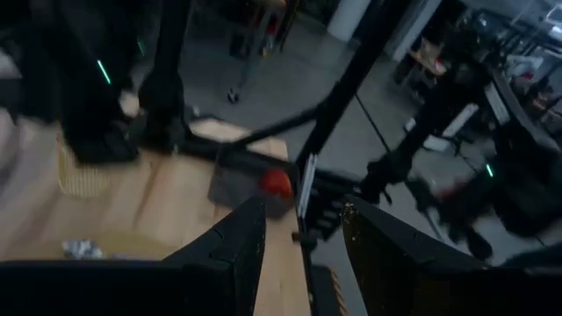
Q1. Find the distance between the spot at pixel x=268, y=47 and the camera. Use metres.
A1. About 3.89 metres from the camera.

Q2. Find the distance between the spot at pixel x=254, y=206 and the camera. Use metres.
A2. About 0.09 metres from the camera.

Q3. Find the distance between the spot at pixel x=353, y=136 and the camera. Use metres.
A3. About 3.19 metres from the camera.

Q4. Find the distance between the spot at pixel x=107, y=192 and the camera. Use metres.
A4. About 0.53 metres from the camera.

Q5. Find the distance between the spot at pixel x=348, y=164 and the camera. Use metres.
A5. About 2.68 metres from the camera.

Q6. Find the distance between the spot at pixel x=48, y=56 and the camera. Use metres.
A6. About 0.24 metres from the camera.

